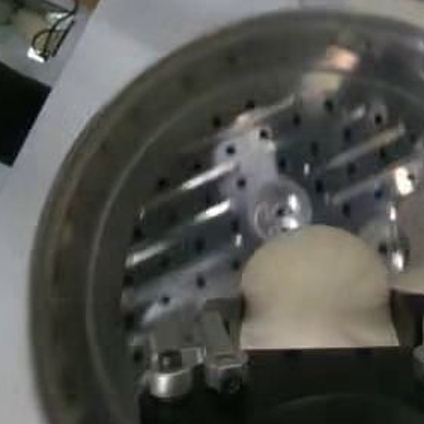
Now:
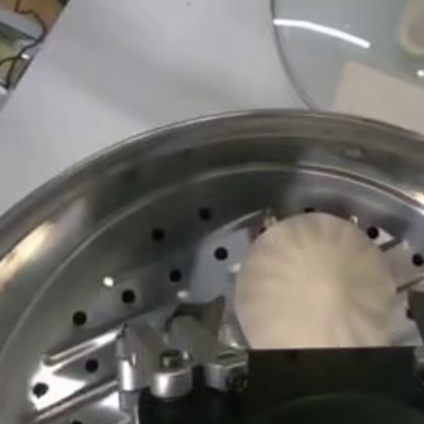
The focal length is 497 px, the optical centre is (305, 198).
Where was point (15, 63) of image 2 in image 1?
[51, 35]
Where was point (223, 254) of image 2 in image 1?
[266, 136]
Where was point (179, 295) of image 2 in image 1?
[234, 165]
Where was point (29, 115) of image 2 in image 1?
[95, 56]
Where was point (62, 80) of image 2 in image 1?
[119, 27]
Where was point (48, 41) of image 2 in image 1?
out of view
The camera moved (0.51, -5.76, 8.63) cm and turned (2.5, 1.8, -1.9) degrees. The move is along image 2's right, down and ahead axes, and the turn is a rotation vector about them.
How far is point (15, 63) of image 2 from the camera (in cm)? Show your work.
Same point in image 1: (51, 35)
Lens distortion: small
With the camera's turn undone = (51, 35) rotated by (-2.5, -1.8, 1.9) degrees = (40, 48)
Disparity in x = 40 - 15 = 25 px
Pixels from centre = 40 - 305 = -265 px
Depth = (focal length · move right - pixels from centre · move ahead) / disparity = (497 · 0.51 - (-265) · 8.63) / 25 = (253.47 - (-2286.95)) / 25 = 2540.42 / 25 = 101.6 cm
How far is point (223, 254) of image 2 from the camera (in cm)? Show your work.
Same point in image 1: (266, 136)
Lens distortion: small
With the camera's turn undone = (266, 136) rotated by (-2.5, -1.8, 1.9) degrees = (252, 156)
Disparity in y = 156 - 254 = -98 px
Pixels from centre = 156 - 198 = -42 px
Depth = (focal length · move down - pixels from centre · move ahead) / disparity = (497 · (-5.76) - (-42) · 8.63) / (-98) = (-2862.72 - (-362.46)) / (-98) = -2500.26 / (-98) = 25.5 cm
